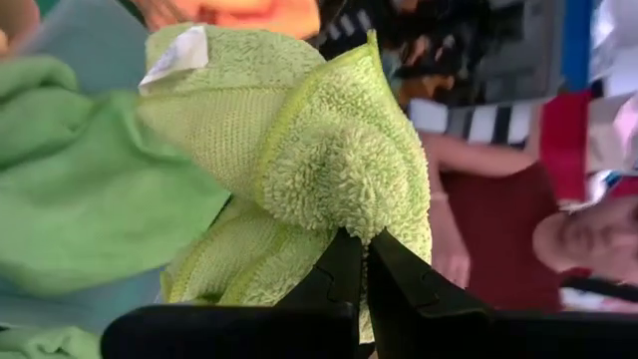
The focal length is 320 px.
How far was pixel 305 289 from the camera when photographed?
0.205ft

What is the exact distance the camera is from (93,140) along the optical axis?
0.270 meters

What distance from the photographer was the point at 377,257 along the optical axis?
0.263ft

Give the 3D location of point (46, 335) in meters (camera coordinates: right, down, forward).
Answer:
(-0.211, 0.117, 0.245)

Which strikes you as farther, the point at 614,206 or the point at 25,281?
the point at 614,206

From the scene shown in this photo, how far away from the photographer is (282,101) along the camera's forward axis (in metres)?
0.118

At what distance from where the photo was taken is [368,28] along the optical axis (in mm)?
759

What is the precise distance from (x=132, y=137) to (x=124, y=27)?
0.139 metres

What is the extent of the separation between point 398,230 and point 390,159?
0.023 m

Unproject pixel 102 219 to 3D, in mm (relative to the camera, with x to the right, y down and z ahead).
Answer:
(-185, 31, 269)

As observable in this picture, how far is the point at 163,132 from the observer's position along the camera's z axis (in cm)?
13.0

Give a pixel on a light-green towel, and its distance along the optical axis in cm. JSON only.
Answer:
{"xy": [298, 150], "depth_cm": 10.6}

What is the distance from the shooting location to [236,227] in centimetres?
12.3

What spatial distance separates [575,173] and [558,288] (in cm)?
97.9

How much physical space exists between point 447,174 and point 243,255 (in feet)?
2.114

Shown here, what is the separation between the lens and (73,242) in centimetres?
25.9

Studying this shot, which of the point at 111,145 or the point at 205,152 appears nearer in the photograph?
the point at 205,152
